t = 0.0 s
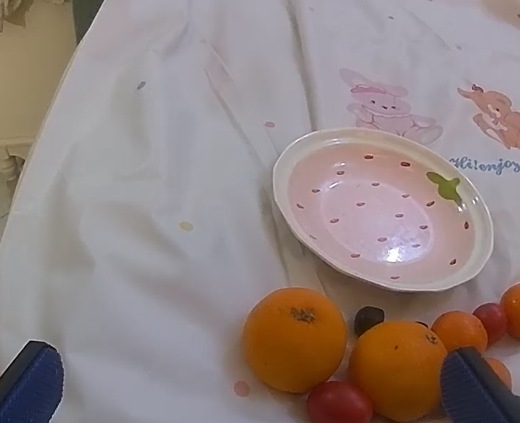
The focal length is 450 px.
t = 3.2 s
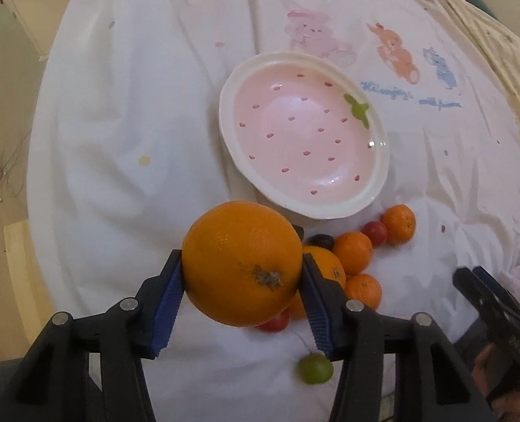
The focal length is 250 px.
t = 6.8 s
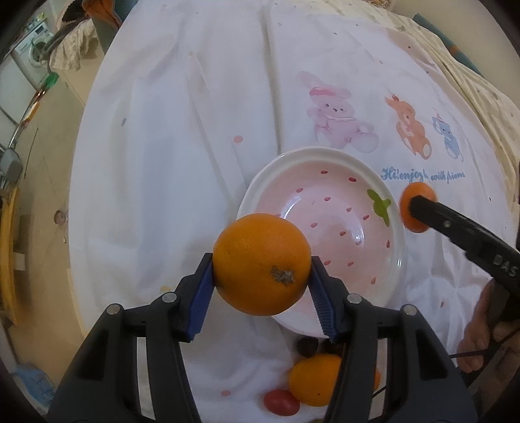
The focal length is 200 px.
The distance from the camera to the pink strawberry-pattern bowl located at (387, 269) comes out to 19.2 cm.
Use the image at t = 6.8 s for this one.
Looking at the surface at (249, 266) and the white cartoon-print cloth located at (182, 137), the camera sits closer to the surface at (249, 266).
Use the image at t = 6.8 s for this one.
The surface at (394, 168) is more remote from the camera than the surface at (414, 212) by 11.9 cm.
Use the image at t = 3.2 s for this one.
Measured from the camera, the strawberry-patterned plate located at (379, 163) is 25.5 cm away.
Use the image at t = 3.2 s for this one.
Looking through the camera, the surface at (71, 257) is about 16.3 cm away.
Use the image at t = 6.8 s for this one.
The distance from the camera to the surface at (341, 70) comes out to 28.8 cm.
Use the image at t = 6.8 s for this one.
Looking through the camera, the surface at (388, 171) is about 24.0 cm away.
